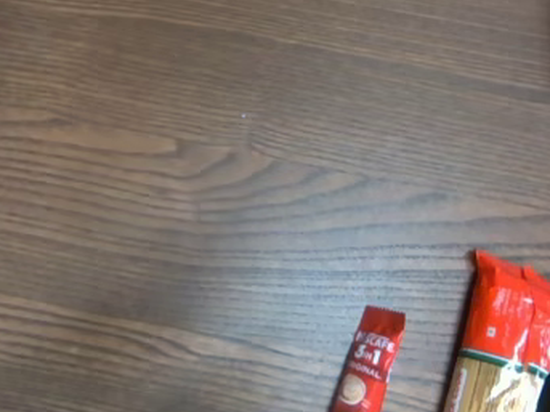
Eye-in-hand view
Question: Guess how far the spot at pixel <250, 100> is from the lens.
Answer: around 0.365 meters

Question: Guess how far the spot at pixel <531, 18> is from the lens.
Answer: around 0.401 meters

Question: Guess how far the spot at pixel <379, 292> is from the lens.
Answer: around 0.341 meters

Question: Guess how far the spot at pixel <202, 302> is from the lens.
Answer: around 0.329 meters

